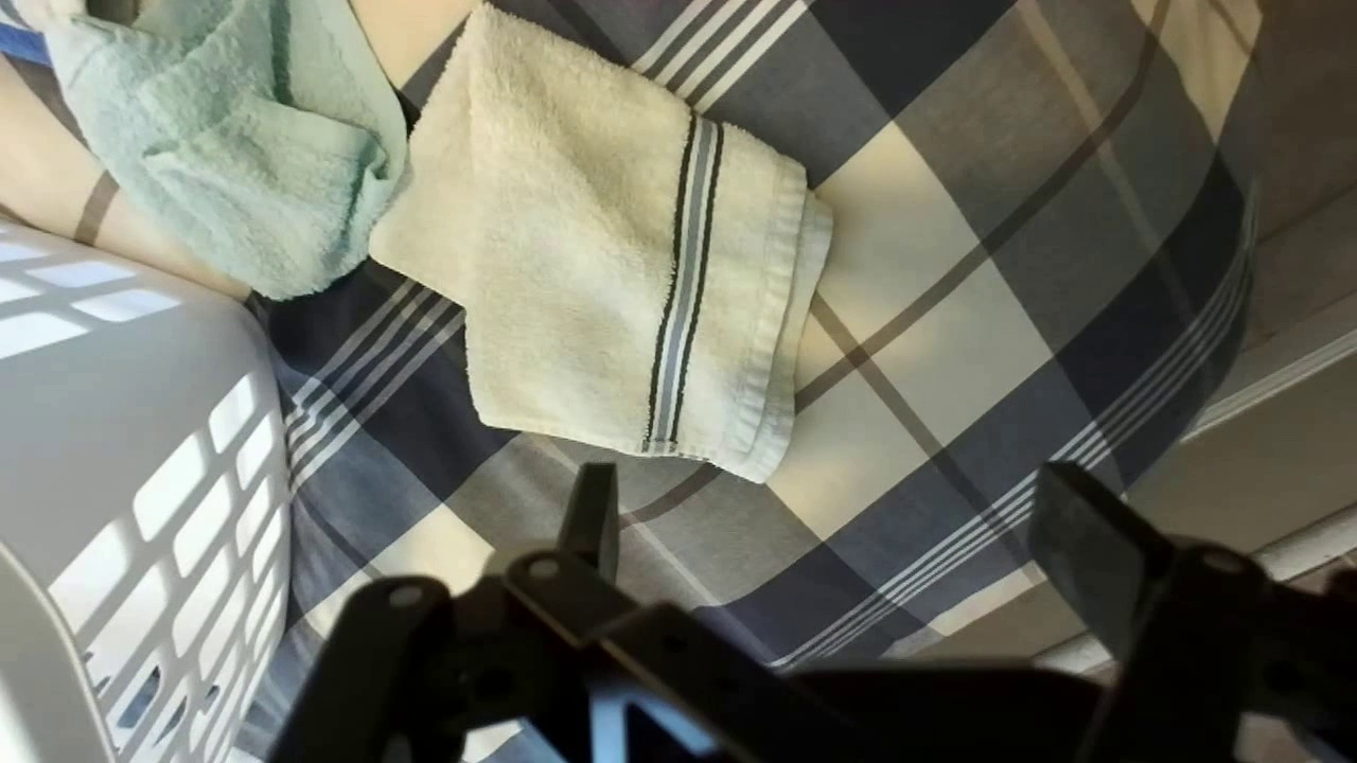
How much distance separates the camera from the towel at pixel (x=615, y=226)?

Around 35.4 centimetres

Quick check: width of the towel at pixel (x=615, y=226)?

Around 20.3 centimetres

